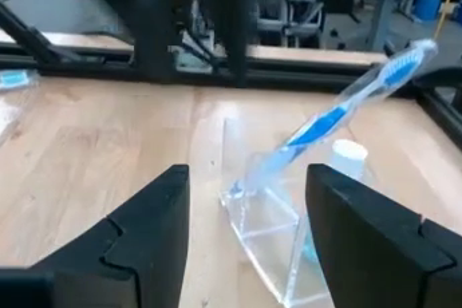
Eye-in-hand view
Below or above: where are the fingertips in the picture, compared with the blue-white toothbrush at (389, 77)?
below
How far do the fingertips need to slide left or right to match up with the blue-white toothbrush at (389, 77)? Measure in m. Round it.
right 0.11
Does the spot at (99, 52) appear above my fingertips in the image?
yes
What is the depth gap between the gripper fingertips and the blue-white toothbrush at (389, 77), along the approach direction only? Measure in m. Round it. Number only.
0.17
